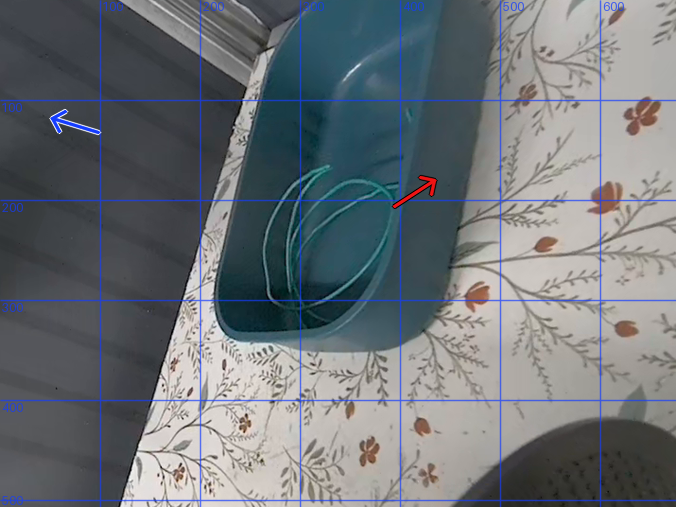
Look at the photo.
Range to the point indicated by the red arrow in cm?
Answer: The depth is 37.7 cm.
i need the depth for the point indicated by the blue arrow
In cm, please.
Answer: Somewhere near 59.1 cm.
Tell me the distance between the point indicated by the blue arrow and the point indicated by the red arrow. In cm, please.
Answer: ~39.8 cm
